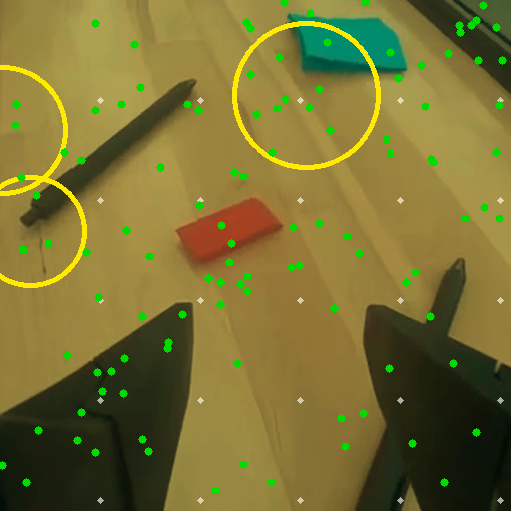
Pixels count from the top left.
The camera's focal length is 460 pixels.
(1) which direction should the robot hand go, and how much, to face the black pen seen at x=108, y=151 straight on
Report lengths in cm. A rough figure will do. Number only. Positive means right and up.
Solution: (-8, 2)
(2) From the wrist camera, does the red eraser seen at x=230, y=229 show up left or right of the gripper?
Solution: left
